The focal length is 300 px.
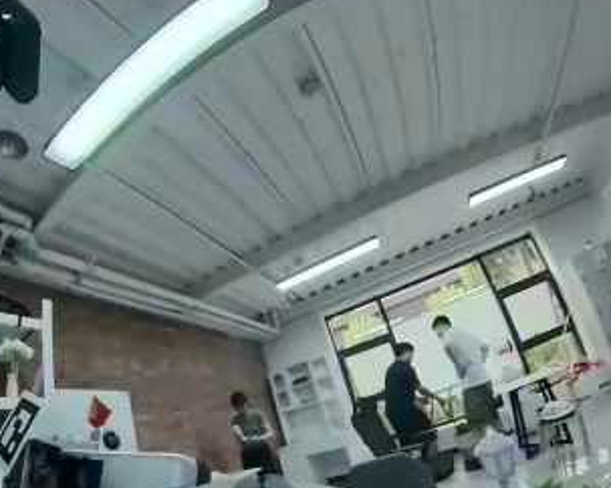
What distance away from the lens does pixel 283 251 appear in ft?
10.444

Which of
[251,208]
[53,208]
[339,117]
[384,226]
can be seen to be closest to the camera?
[53,208]

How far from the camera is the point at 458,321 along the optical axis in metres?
4.253

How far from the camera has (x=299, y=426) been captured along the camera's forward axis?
392.5cm

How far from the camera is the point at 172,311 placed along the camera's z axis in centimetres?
297.7

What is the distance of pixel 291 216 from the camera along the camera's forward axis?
3.047m

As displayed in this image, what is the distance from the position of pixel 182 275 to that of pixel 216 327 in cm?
93.6

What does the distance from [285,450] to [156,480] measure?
14.324ft

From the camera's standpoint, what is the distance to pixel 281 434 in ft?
12.826

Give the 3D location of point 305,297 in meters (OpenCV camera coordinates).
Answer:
(0.009, 0.845, 4.866)

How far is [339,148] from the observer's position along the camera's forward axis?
250.9cm

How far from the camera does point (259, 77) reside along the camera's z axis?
5.958 feet

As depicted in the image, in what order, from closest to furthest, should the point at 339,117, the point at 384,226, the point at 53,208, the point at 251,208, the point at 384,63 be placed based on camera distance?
the point at 53,208, the point at 384,63, the point at 339,117, the point at 251,208, the point at 384,226

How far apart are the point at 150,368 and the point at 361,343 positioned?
3181mm

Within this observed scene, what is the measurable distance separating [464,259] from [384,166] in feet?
8.558

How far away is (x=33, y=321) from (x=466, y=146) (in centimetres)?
363.3

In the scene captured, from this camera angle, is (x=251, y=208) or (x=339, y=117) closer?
(x=339, y=117)

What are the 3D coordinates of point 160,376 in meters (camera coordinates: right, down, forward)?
(-1.406, 1.233, 2.534)

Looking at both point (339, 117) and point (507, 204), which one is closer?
point (339, 117)

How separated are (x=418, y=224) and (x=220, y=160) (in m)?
2.716

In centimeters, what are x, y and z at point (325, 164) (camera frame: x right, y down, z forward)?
(17.0, -66.0, 261.0)

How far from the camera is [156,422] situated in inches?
85.99
